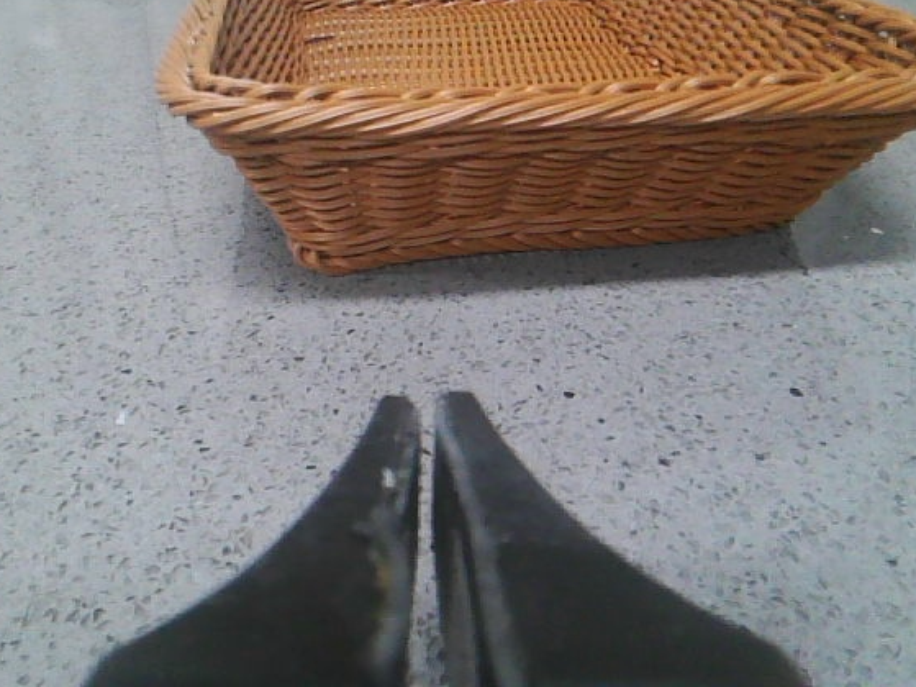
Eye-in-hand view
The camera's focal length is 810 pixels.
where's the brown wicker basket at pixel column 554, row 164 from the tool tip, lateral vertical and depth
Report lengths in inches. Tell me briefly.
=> Shift 1.5 inches to the right, 0.7 inches up and 4.8 inches forward.
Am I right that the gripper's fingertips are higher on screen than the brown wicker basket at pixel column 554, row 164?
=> No.
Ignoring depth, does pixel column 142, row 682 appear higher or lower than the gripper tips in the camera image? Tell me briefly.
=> In the camera image, pixel column 142, row 682 appears lower than the gripper tips.
